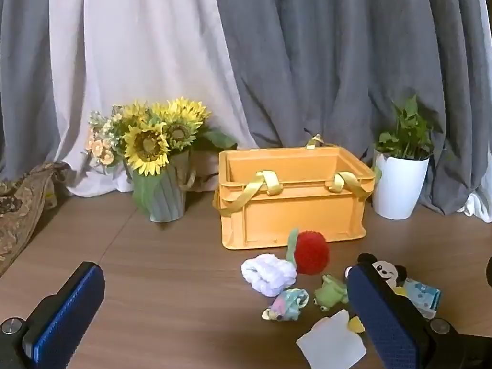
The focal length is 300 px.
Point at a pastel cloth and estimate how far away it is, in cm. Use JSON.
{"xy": [270, 274], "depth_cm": 41.6}
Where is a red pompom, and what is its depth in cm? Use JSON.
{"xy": [313, 253], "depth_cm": 46.3}
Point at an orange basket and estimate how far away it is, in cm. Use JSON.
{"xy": [270, 192], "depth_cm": 48.9}
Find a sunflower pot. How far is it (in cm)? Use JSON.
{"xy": [169, 201], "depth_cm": 64.0}
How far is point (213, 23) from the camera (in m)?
0.670
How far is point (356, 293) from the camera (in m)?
0.097
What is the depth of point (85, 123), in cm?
76.5
